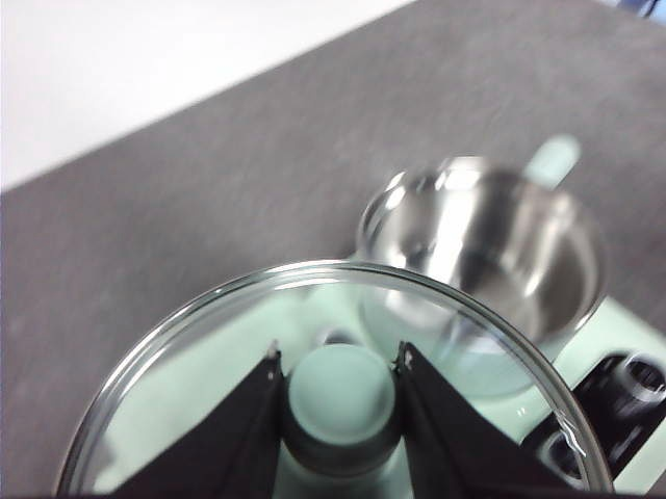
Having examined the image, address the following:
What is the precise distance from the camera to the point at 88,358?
16.57 inches

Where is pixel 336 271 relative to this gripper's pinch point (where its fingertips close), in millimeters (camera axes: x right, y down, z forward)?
(-3, -21, 69)

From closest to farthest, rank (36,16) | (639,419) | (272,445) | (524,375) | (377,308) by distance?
1. (272,445)
2. (524,375)
3. (377,308)
4. (639,419)
5. (36,16)

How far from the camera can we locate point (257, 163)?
0.569 meters

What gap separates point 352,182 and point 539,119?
0.860ft

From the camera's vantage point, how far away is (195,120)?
2.040ft

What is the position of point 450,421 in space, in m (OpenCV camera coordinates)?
(0.019, 0.030, 0.083)

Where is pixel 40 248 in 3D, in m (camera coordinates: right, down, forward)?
(-0.314, -0.001, 0.496)

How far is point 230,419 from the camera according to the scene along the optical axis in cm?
8.6

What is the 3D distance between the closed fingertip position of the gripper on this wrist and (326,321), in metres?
0.068

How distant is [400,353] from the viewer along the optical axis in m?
0.115

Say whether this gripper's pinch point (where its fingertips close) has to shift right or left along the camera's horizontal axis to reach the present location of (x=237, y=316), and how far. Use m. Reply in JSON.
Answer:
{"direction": "left", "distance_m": 0.041}

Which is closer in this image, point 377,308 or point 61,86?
point 377,308

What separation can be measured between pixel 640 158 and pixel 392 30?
406 mm

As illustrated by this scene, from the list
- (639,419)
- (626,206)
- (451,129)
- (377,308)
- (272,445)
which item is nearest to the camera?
(272,445)

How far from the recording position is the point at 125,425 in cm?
15.1

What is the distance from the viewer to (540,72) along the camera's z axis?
0.667m

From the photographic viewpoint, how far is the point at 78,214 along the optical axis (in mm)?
525

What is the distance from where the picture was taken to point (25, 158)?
0.543 meters

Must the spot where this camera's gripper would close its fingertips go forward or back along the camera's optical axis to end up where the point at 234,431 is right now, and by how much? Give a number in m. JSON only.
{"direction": "back", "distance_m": 0.040}

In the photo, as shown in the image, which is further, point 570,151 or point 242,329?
point 570,151

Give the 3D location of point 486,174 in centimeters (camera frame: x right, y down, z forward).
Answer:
(10.8, -5.6, 35.0)

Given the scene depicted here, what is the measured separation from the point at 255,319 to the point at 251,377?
3.30 inches

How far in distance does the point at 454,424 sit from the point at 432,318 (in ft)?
0.342

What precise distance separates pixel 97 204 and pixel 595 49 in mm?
710

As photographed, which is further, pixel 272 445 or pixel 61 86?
pixel 61 86

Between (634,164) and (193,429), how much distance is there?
1.994 ft
